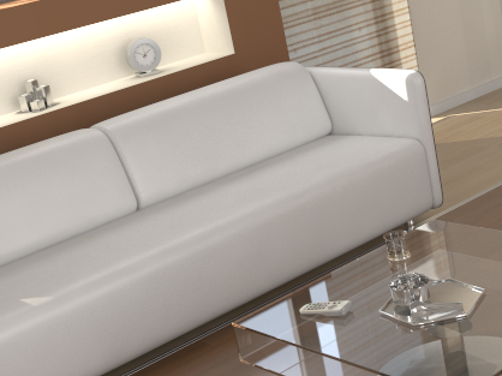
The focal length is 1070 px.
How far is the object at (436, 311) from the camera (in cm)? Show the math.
Opposite edges: (408, 314), (463, 306)
Physical span ≈ 15.4 cm
Span in the image = sqrt((463 - 408)^2 + (314 - 306)^2) = 56 px
Depth = focal length * physical span / span in the image = 1070 * 15.4 / 56 = 294.2 cm
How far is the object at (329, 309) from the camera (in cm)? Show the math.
Opposite edges: (300, 310), (351, 307)
Physical span ≈ 14.9 cm
Span in the image = sqrt((351 - 300)^2 + (310 - 307)^2) = 51 px
Depth = focal length * physical span / span in the image = 1070 * 14.9 / 51 = 312.6 cm
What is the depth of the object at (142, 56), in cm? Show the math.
Opposite edges: (143, 37), (143, 75)
Physical span ≈ 17.8 cm
Span in the image = 75 - 37 = 38 px
Depth = focal length * physical span / span in the image = 1070 * 17.8 / 38 = 501.2 cm
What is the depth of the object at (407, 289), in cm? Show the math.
Opposite edges: (390, 288), (428, 288)
Physical span ≈ 11.1 cm
Span in the image = 428 - 390 = 38 px
Depth = focal length * physical span / span in the image = 1070 * 11.1 / 38 = 312.6 cm
